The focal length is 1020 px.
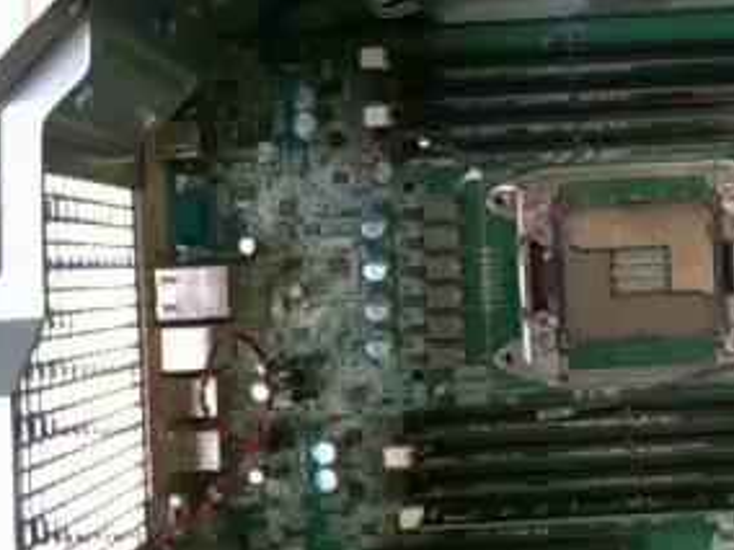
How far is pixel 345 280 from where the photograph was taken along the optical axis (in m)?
0.365

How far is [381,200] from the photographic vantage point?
36.3 centimetres

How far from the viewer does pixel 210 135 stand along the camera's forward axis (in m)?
0.371

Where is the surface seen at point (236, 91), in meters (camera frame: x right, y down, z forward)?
(-0.046, -0.066, 0.371)

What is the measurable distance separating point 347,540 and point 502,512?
2.22 inches

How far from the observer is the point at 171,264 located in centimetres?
34.8

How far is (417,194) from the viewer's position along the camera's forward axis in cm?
36.0

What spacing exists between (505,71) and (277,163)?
87 millimetres

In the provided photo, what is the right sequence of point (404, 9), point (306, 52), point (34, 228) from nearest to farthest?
point (34, 228)
point (404, 9)
point (306, 52)

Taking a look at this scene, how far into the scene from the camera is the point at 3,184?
0.238m

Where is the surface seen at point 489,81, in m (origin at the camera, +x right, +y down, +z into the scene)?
(0.044, -0.068, 0.354)

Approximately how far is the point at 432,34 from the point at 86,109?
136 millimetres

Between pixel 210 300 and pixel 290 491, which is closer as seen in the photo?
pixel 210 300

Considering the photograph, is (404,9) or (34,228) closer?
(34,228)

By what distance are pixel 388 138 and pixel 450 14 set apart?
0.048 meters

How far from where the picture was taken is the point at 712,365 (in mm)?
344

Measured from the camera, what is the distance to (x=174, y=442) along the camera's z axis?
1.171ft

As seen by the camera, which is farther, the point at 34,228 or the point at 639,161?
the point at 639,161

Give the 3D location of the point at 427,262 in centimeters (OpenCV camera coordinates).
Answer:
(2.2, -0.5, 35.5)

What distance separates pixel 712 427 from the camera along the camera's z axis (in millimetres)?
343

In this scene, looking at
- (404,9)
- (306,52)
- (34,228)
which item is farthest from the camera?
(306,52)

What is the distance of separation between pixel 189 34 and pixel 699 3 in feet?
0.553
